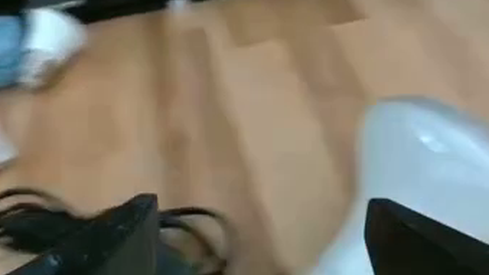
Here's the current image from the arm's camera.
In gripper-forward terms, how far away is the white frosted pear-shaped lightbulb at 439,164 from the tips? Answer: ~87 mm
Can you confirm the jaws are lined up with the white frosted pear-shaped lightbulb at 439,164 to within 37 mm? Answer: nope
